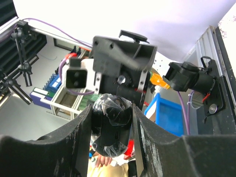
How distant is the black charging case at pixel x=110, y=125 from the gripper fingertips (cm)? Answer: Approximately 2.3 centimeters
